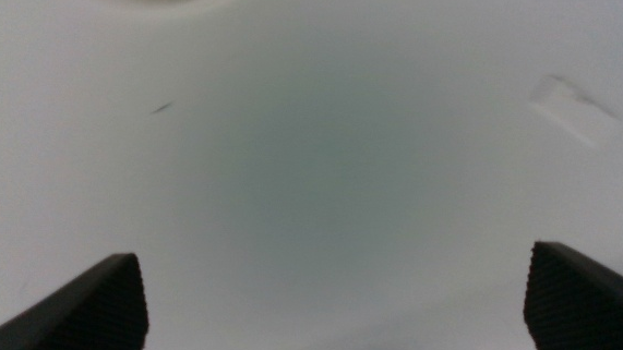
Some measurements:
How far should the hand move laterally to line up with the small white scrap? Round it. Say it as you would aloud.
right sixteen centimetres
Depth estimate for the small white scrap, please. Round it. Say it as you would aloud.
thirty-one centimetres
